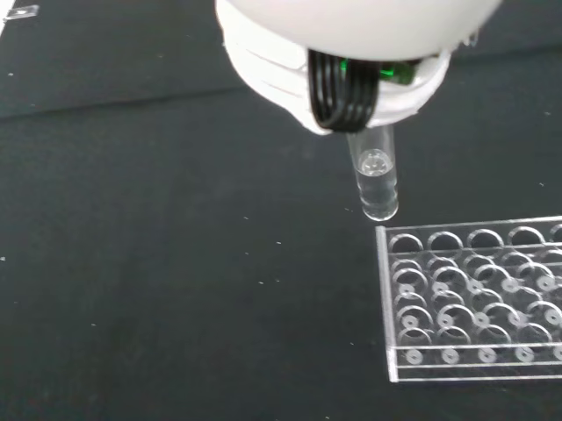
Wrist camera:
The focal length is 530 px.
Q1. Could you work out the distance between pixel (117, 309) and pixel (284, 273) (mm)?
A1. 138 millimeters

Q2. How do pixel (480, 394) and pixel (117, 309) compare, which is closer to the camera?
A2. pixel (480, 394)

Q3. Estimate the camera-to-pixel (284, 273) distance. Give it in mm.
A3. 426 millimeters

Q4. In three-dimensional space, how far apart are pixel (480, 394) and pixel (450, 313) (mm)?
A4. 56 millimeters

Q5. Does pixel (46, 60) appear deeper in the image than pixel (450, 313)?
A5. yes

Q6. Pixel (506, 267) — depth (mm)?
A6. 396 millimeters

